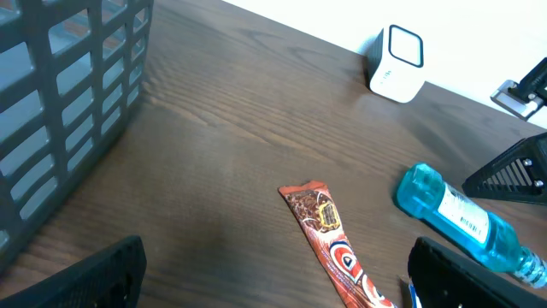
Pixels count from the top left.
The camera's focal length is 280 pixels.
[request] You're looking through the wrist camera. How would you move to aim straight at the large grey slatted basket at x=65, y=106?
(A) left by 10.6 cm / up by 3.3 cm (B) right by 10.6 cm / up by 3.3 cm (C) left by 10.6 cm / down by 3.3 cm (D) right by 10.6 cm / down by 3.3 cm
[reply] (A) left by 10.6 cm / up by 3.3 cm
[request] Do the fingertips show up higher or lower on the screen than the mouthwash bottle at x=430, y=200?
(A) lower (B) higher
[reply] (A) lower
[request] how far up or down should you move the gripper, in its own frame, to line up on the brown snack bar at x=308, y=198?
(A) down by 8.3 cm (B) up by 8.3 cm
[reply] (A) down by 8.3 cm
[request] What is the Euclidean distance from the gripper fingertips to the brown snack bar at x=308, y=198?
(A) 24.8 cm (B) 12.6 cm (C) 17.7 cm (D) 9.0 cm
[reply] (C) 17.7 cm
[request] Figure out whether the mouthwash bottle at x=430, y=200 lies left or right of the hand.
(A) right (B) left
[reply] (A) right
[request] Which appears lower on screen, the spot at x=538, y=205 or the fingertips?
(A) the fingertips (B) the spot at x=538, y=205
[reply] (A) the fingertips
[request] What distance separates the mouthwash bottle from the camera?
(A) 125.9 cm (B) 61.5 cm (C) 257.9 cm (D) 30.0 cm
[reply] (D) 30.0 cm
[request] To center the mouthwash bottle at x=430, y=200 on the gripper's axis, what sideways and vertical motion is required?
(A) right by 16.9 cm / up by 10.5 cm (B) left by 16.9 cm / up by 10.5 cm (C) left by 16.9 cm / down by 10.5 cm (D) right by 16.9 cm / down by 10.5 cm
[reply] (D) right by 16.9 cm / down by 10.5 cm
